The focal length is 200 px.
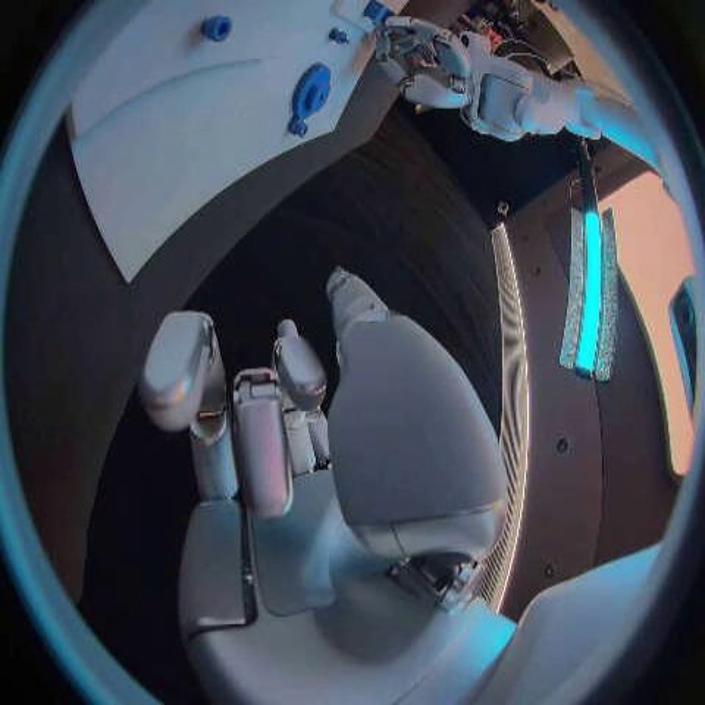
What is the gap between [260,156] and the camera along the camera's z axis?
0.186m

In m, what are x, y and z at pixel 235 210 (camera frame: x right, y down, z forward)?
(-0.153, -0.156, 0.222)

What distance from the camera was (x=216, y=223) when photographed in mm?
199

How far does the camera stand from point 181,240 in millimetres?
152

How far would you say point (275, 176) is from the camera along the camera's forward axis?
260 mm

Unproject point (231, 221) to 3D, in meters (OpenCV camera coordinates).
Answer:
(-0.162, -0.147, 0.228)

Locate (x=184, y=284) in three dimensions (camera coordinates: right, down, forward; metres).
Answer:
(-0.212, -0.071, 0.202)

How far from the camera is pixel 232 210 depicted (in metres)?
0.216

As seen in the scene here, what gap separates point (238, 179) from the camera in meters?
0.183

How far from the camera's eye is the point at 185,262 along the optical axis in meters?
0.181

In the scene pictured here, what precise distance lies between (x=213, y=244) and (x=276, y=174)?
135mm

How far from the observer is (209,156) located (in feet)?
0.387

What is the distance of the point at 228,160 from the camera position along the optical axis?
0.473 ft
